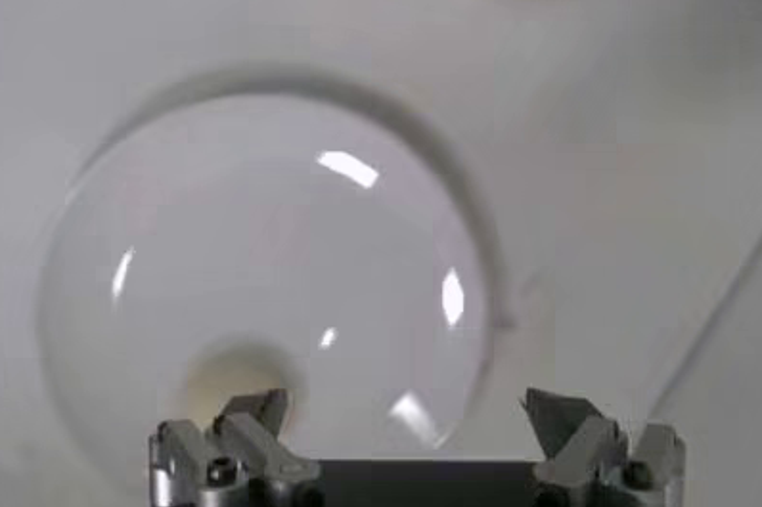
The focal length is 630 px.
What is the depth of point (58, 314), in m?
0.418
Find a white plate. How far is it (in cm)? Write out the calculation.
Position in the image: (263, 257)
Edges: (38, 318), (475, 250)
Size in the image = √((475 - 38)² + (318 - 250)²) = 442 px
True size ≈ 29.9 cm
Distance from the camera = focal length × true size / size in the image = 630 × 29.9 / 442 = 42.6 cm
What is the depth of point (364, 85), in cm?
44.2
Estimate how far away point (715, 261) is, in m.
0.501
